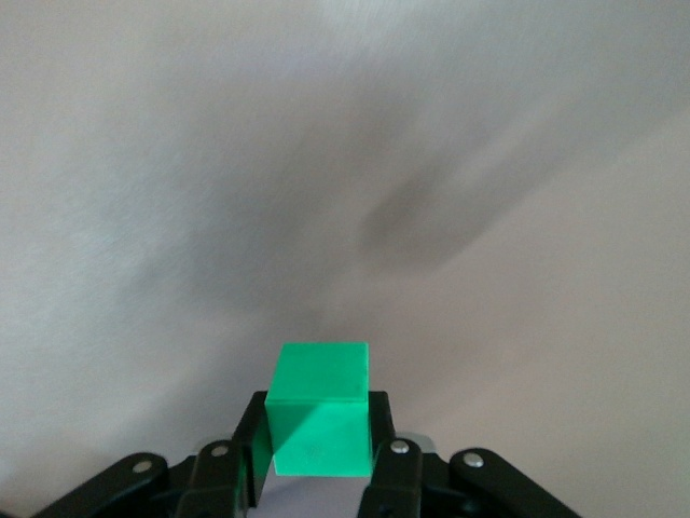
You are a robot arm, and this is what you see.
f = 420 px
Query: please estimate depth for pixel (482, 217)
(A) 22.2 cm
(B) 48.2 cm
(C) 32.7 cm
Result: A
Query: Which is closer to where the photo was taken from, pixel (442, 55) or pixel (633, 309)?
(A) pixel (442, 55)
(B) pixel (633, 309)
Result: A
Query: Is pixel (212, 234) or is pixel (46, 393) the farther one from the camera?
(A) pixel (212, 234)
(B) pixel (46, 393)
Result: B
Query: Need depth of pixel (575, 379) from the camera.
(A) 18.8 cm
(B) 28.1 cm
Result: B
Query: how far apart pixel (442, 55) and pixel (46, 393)
(A) 17.7 cm
(B) 5.4 cm
(C) 32.0 cm
(D) 9.8 cm
Result: C
Query: depth of pixel (609, 340)
(A) 54.1 cm
(B) 226.3 cm
(C) 26.4 cm
(D) 110.6 cm
Result: C
